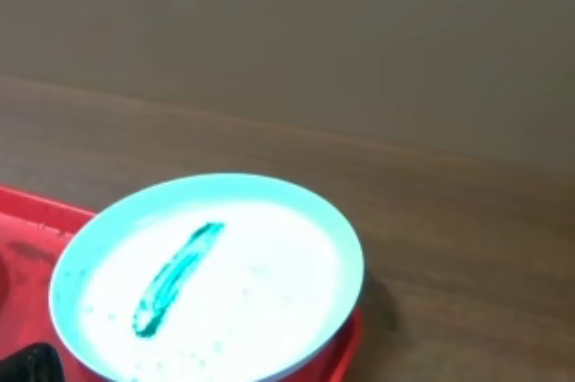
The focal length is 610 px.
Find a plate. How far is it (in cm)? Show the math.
Location: (206, 278)
Opposite edges: (53, 318), (361, 256)
Size in the image = sqrt((361 - 53)^2 + (318 - 256)^2) = 314 px
Actual size ≈ 17.9 cm
Distance from the camera = focal length * actual size / size in the image = 610 * 17.9 / 314 = 34.8 cm
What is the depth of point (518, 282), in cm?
43.7
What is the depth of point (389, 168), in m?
0.584
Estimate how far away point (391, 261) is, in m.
0.445
